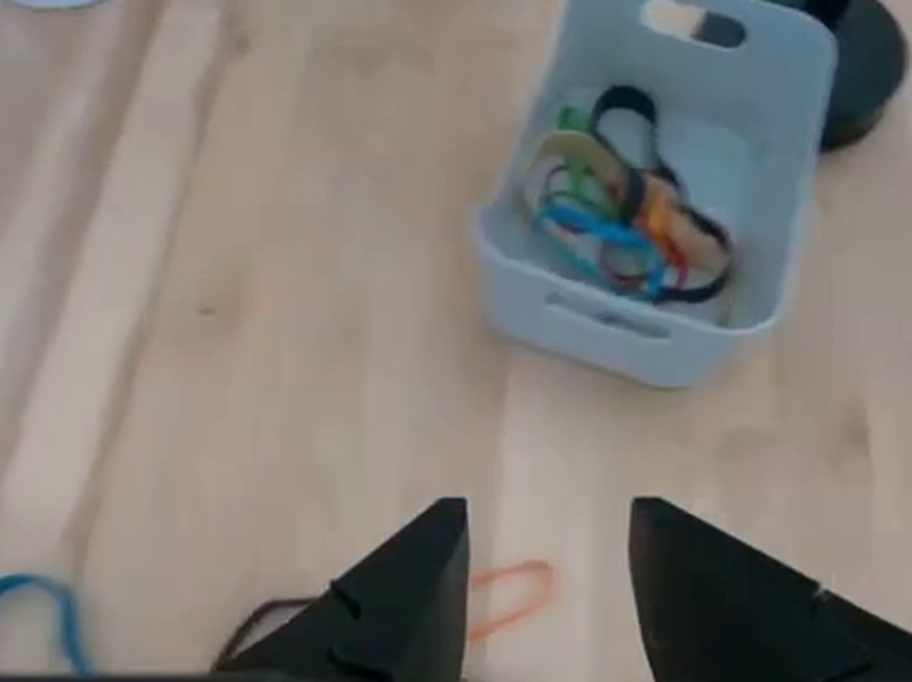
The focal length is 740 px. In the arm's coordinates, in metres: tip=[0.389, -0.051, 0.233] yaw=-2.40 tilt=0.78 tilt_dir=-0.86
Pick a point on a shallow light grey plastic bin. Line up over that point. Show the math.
Shallow light grey plastic bin: at (740, 96)
Spot straight below the gripper: (480, 661)
Offset right in the image ≈ 0.146 m
Offset up in the image ≈ 0.299 m
Image right, in the arm's axes = (cos(yaw), sin(yaw)) = (cos(-2.40), sin(-2.40)) = (-0.737, -0.675)
Image up, in the arm's axes = (-sin(yaw), cos(yaw)) = (0.675, -0.737)
Move = offset right × image right + offset up × image up = 0.146 × (-0.737, -0.675) + 0.299 × (0.675, -0.737) = (0.094, -0.319) m
New position = tip + move = (0.389, -0.051) + (0.094, -0.319) = (0.483, -0.370) m
Length of the move = √(0.094² + (-0.319)²) = 0.333 m
Already lined up (within 0.02 m)? 0.333 ≥ 0.02, so no
